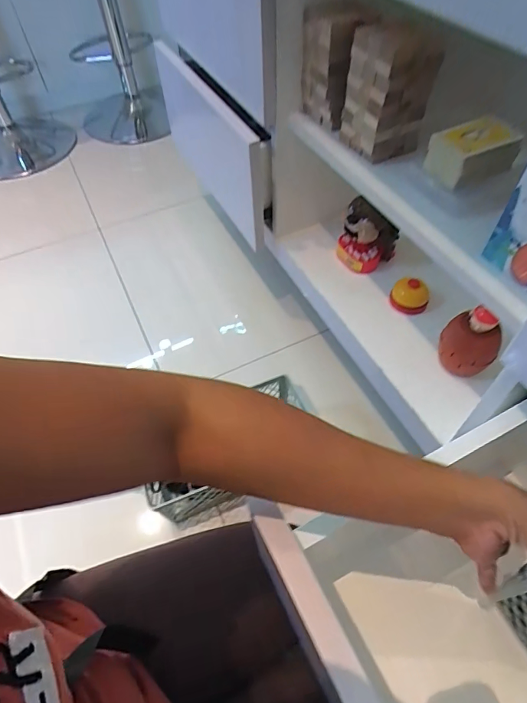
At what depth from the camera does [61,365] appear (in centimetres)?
24.8

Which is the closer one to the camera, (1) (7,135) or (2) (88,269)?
(2) (88,269)

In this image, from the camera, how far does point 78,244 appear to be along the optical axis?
1130 mm

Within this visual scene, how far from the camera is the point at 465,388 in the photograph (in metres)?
0.707

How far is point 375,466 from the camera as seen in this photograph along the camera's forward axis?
29.9 centimetres

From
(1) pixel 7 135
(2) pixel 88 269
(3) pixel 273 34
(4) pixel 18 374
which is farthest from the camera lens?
(1) pixel 7 135

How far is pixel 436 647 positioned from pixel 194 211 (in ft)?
3.527

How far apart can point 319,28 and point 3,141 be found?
52.85 inches

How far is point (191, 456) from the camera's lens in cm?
27.1

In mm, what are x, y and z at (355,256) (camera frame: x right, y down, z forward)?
(161, -167, 761)

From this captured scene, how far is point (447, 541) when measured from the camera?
0.470m

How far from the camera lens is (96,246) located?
1.137 metres

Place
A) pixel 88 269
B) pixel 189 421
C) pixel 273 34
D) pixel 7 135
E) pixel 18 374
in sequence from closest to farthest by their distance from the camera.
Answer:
pixel 18 374, pixel 189 421, pixel 273 34, pixel 88 269, pixel 7 135

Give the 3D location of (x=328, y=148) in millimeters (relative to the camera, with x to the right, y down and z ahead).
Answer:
(99, -306, 655)

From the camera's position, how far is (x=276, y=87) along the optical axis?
629 millimetres

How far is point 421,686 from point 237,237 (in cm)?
110.5

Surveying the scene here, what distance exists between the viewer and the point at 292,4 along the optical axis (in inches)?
21.26

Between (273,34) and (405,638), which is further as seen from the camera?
(273,34)

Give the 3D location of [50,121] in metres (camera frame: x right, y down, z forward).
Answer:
(-0.730, -0.788, 1.484)

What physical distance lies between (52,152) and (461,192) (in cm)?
153.6

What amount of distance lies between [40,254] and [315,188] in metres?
0.736

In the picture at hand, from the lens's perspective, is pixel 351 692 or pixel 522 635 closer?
pixel 351 692

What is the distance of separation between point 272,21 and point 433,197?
12.72 inches
